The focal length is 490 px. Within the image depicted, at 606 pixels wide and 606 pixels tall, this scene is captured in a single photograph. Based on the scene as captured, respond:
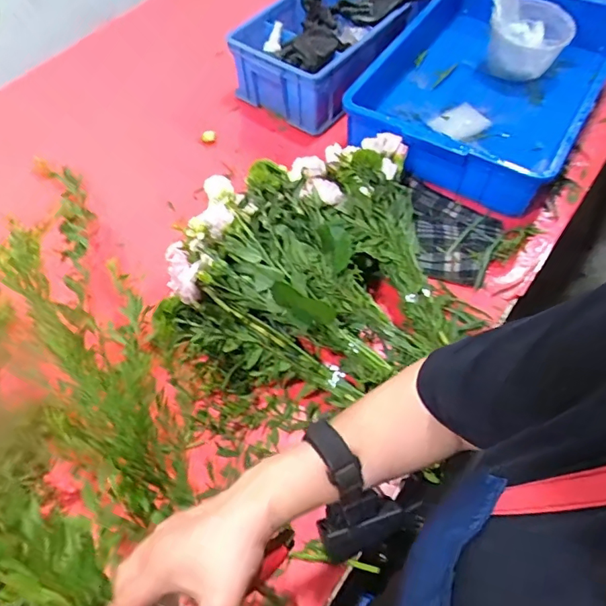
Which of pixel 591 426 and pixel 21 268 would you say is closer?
pixel 591 426

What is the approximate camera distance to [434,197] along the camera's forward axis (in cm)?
97.4

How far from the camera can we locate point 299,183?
2.599 ft

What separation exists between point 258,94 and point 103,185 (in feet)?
1.370

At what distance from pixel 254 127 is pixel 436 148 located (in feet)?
1.454

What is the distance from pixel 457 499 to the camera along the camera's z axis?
12.65 inches

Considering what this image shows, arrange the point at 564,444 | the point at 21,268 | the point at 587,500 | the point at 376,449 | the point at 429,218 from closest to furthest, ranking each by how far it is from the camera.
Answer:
1. the point at 587,500
2. the point at 564,444
3. the point at 376,449
4. the point at 21,268
5. the point at 429,218

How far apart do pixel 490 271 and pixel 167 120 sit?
90.7 cm

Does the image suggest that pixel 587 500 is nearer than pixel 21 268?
Yes

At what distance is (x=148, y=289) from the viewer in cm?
91.7

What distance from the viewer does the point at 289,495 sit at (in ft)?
1.279

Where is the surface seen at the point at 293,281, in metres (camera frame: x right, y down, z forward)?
(-0.014, -0.031, 0.707)

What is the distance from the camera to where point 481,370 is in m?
0.371

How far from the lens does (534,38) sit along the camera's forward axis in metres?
1.088

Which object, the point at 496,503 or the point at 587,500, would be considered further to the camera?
the point at 496,503

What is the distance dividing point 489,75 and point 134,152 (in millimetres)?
855

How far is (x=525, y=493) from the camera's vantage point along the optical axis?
0.902ft

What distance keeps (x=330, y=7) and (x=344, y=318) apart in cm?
85.0

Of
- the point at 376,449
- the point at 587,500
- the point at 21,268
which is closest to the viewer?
the point at 587,500

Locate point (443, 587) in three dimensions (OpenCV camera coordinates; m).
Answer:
(0.076, 0.155, 0.277)

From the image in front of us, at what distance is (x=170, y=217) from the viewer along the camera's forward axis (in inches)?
39.07

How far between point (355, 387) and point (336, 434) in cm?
29.1

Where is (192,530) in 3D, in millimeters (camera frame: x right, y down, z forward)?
(-83, 169, 373)
